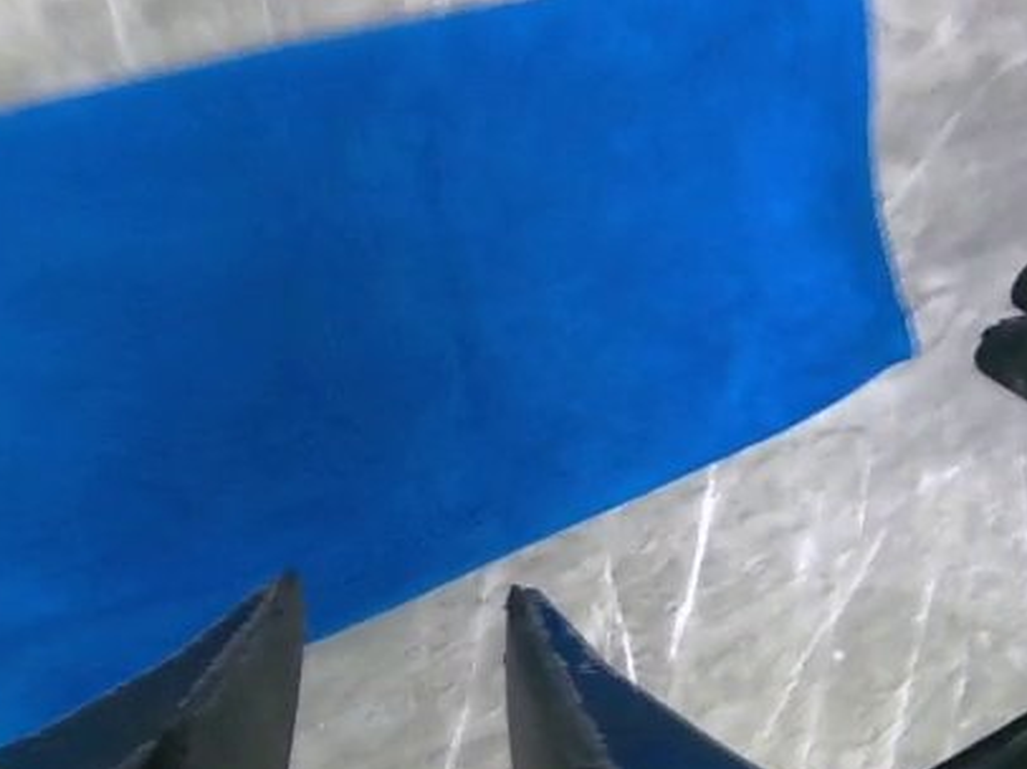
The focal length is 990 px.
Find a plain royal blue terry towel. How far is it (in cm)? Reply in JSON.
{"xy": [357, 309], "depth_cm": 26.4}
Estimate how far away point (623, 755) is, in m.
0.084
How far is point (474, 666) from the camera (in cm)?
30.9
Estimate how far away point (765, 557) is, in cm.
35.7
